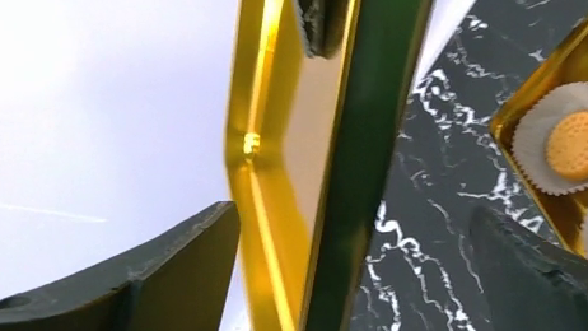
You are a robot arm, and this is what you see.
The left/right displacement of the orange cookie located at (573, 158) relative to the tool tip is 14.2 cm right.
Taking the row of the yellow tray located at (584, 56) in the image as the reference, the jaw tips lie below it.
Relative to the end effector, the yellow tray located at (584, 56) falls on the right.
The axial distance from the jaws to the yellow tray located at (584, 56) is 19.2 cm.
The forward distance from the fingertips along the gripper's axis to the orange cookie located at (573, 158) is 13.3 cm.
